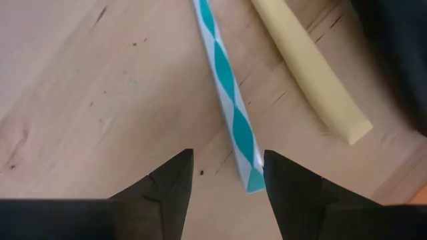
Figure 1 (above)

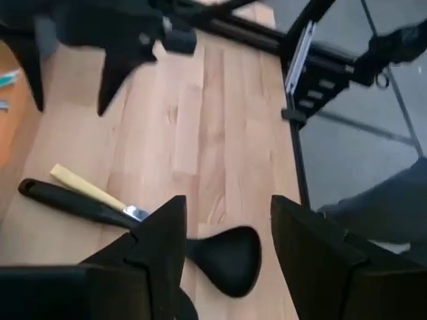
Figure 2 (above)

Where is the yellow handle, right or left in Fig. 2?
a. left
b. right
a.
